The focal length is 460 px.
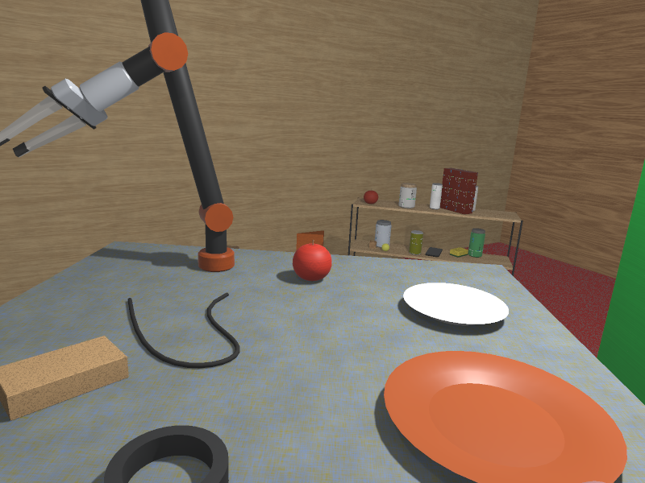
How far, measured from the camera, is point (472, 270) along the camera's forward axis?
1.03m

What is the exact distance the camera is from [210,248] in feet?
3.08

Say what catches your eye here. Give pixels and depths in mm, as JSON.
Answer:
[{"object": "box", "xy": [60, 376], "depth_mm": 512}, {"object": "plate", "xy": [455, 303], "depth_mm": 832}]

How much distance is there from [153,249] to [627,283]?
108.7 centimetres

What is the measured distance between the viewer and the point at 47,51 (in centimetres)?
238.0

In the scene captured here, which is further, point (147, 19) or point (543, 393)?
point (147, 19)

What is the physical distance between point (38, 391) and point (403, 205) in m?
2.09

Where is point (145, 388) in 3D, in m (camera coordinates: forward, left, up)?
(0.548, 0.211, -0.175)

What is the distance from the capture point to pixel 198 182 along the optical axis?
0.89 m

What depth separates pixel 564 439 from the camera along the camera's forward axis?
49.1 centimetres

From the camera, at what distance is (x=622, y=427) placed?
52.1 cm

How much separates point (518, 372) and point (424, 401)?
5.79 inches

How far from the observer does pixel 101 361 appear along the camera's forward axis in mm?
544

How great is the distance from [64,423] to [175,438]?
0.447 ft

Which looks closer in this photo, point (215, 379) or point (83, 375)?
point (83, 375)

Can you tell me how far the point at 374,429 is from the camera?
49.7 cm

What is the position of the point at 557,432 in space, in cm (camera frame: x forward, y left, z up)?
(50.1, -25.6, -20.9)
